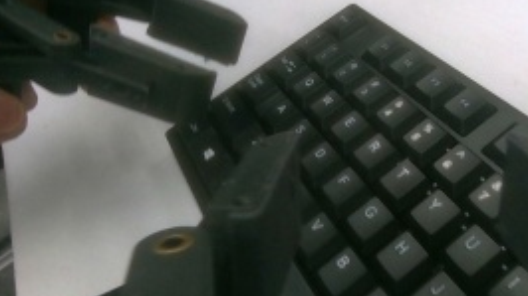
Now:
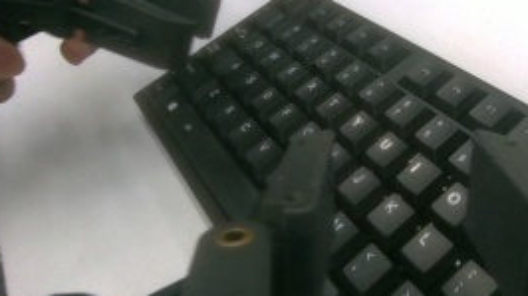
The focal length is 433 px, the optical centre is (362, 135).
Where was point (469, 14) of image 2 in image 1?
out of view
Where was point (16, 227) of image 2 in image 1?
[35, 280]
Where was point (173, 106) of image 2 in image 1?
[210, 153]
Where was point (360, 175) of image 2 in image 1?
[438, 285]
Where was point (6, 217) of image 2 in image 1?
[26, 266]
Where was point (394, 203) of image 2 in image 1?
out of view
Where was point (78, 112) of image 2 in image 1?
[106, 141]
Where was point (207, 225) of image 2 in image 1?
out of view
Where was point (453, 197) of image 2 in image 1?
out of view
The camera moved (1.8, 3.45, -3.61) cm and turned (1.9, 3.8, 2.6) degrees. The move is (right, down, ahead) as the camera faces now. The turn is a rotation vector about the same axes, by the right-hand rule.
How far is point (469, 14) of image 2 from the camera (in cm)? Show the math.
In image 1: out of view, so can't triangulate
Estimated depth ≈ 25.3 cm
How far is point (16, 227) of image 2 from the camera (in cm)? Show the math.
In image 1: (35, 280)
Lens distortion: small
Corrected for the turn = (35, 280) rotated by (-1.9, -3.8, -2.6) degrees = (-9, 321)
Shift in y = 321 - 227 = 94 px
Pixels from centre = 321 - 135 = 186 px
Depth = (focal length · move down - pixels from centre · move ahead) / shift = (433 · 3.45 - 186 · (-3.61)) / 94 = (1493.85 - (-671.46)) / 94 = 2165.31 / 94 = 23.0 cm
